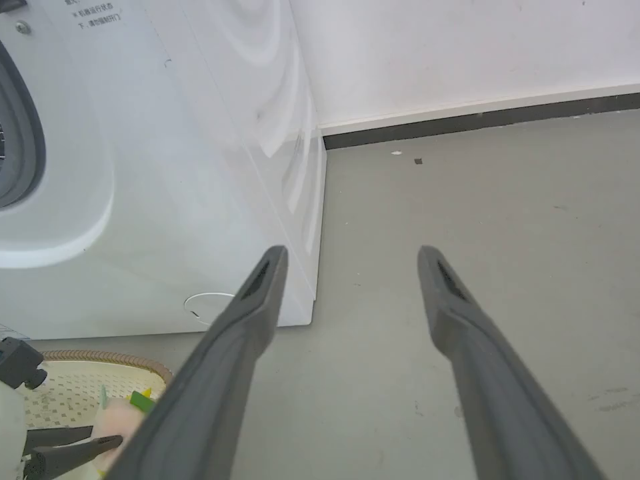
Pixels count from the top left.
Give me the depth of the white front-loading washing machine located at (x=174, y=201). A rough figure will do.

321 mm.

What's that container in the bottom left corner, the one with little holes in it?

a basket

Depth estimate for the spot at pixel (x=206, y=111), please. A rough figure will do.

263 mm.

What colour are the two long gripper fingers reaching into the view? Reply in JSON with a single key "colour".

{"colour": "grey"}

From the camera's point of view, is the spot at pixel (x=487, y=462) more than 130 mm away? Yes or no?

No.

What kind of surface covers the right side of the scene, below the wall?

a plain grey floor

Between the spot at pixel (x=167, y=97) and the spot at pixel (x=322, y=369), which is nearer the lens?

The spot at pixel (x=167, y=97).

